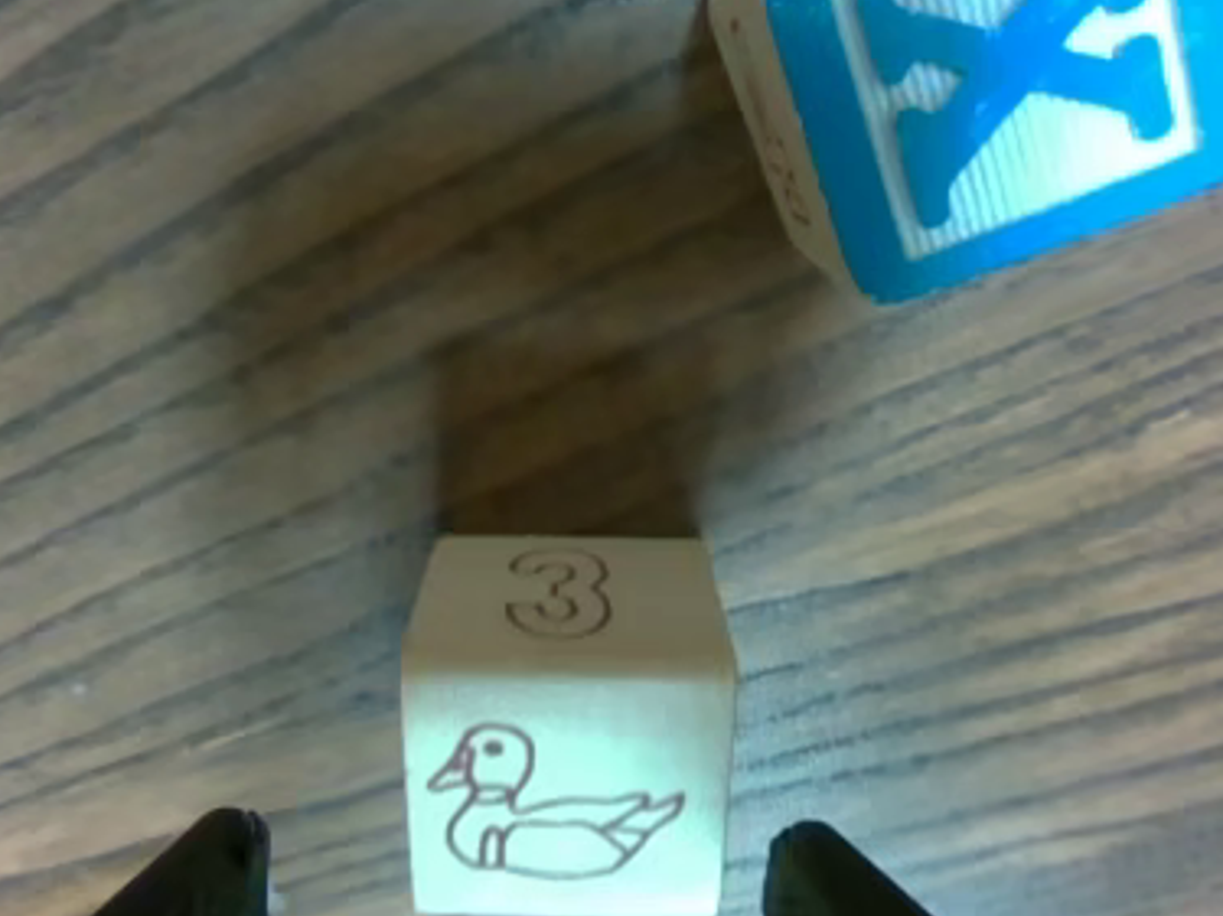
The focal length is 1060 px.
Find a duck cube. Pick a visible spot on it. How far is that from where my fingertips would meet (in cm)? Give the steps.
Where the fingertips would meet: at (546, 872), depth ≈ 9.5 cm
Duck cube: at (569, 640), depth ≈ 9.7 cm
Forward = object depth - fingertip depth = 9.7 - 9.5 = 0.2 cm
Right of the fingertips ≈ 0.2 cm
Down from the fingertips ≈ -2.1 cm
Distance = sqrt(forward^2 + right^2 + down^2) = sqrt(0.2^2 + 0.2^2 + (-2.1)^2) = 2.1 cm
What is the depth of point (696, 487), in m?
0.119
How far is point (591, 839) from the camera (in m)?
0.099
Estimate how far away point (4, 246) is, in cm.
11.1
